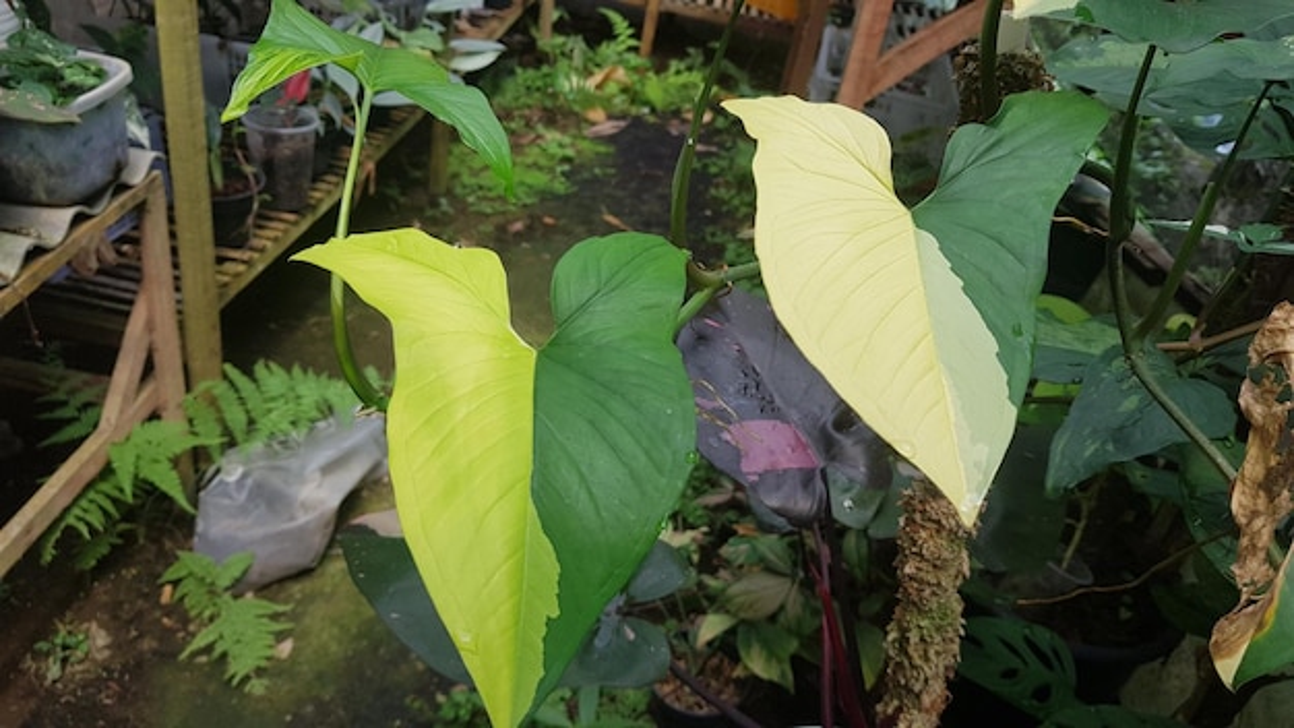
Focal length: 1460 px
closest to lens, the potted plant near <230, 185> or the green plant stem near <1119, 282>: green plant stem
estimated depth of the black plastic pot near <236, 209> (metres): 1.98
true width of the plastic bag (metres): 0.16
